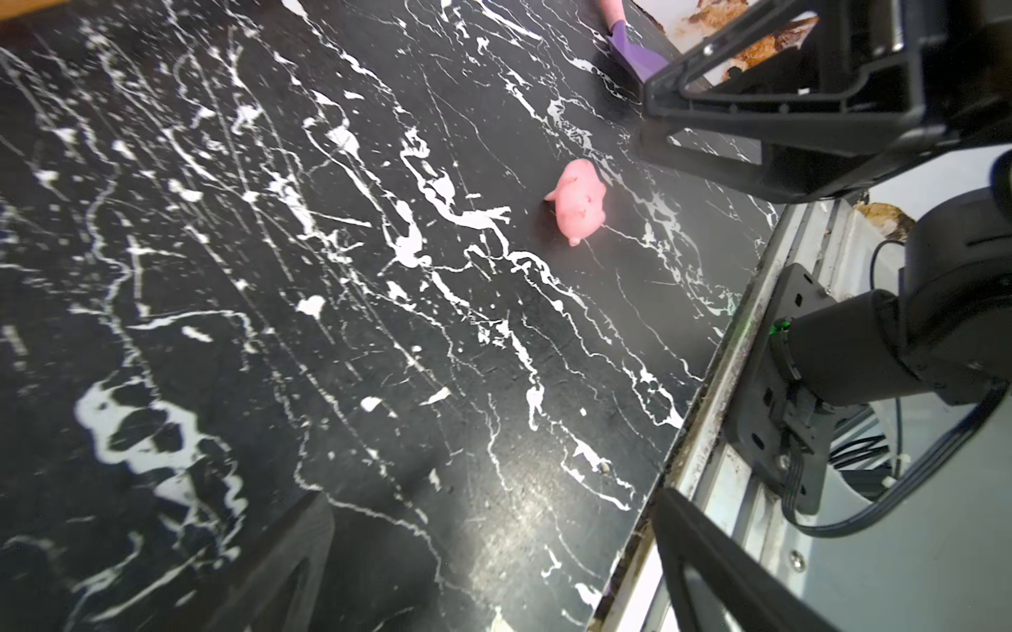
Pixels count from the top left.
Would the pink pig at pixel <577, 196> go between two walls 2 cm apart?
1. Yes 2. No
2
